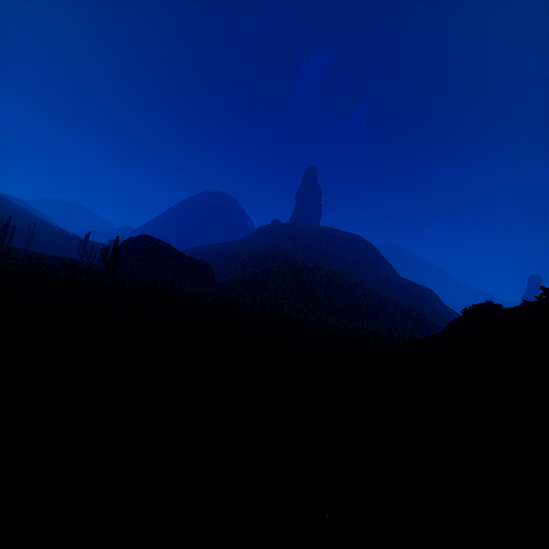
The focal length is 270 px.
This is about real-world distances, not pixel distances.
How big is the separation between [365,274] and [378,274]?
4261mm

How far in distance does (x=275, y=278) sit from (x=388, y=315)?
14914mm

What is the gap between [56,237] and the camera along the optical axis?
59.9 m

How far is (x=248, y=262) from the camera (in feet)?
164

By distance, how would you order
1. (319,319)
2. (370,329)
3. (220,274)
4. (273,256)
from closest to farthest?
(319,319) → (370,329) → (273,256) → (220,274)

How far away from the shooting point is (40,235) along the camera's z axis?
189ft

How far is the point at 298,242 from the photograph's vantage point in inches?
2623

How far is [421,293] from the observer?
2281 inches

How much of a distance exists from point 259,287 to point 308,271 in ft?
31.7

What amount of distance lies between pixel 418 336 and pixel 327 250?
35.8 meters

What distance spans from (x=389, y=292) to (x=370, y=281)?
4.31 m

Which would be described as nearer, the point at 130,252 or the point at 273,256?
the point at 130,252

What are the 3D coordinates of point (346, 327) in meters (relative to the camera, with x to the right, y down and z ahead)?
(5.41, 3.99, 20.75)

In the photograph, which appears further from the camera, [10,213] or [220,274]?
[10,213]

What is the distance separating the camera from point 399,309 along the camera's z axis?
3769cm

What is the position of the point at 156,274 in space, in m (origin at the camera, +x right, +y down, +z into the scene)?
(-12.20, 0.04, 28.39)

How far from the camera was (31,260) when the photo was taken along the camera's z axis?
17.6 metres

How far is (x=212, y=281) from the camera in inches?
1244

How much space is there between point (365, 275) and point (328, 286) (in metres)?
26.1

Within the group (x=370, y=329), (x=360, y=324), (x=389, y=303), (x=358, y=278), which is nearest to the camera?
(x=370, y=329)

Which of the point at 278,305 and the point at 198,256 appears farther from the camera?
the point at 198,256

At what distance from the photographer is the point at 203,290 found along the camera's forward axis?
25938 mm

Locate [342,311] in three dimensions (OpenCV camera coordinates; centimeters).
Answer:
(751, 411, 3022)
